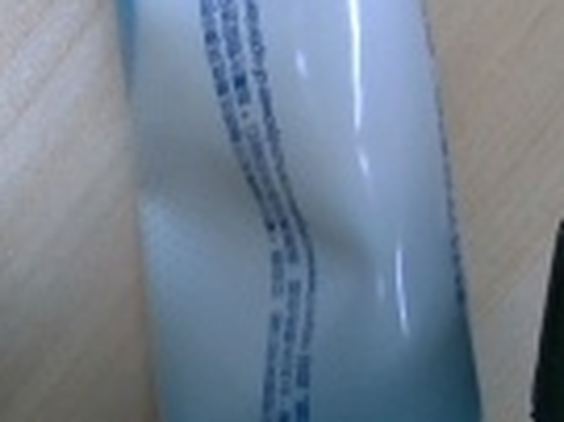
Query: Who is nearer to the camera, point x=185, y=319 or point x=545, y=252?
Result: Point x=185, y=319.
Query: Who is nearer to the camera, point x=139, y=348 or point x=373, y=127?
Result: Point x=373, y=127.
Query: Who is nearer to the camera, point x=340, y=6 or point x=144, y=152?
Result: Point x=340, y=6.
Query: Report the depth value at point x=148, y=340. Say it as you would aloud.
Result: Five inches.
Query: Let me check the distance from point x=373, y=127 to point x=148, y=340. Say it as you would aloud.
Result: Two inches.
